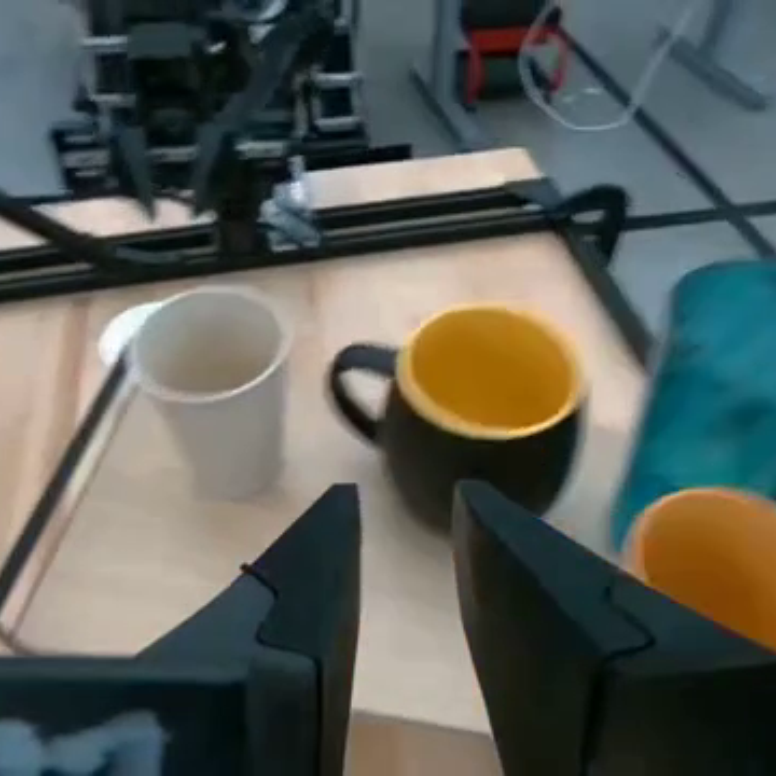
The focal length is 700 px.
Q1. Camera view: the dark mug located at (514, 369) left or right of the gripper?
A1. right

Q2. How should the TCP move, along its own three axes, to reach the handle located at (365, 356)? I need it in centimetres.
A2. 0.3 to the right; 5.5 down; 24.9 forward

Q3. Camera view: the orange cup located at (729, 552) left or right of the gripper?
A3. right

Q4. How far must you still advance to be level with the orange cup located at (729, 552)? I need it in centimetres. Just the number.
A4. 14.5

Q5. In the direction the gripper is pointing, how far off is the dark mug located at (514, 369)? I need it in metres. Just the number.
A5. 0.238

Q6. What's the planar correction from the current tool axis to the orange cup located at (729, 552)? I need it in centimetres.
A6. 14.8 to the right; 10.6 down

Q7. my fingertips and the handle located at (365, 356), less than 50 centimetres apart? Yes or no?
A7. Yes.

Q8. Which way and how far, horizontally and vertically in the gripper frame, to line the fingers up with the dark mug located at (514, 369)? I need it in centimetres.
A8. 7.8 to the right; 5.9 down

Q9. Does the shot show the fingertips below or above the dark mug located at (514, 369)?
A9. Below.

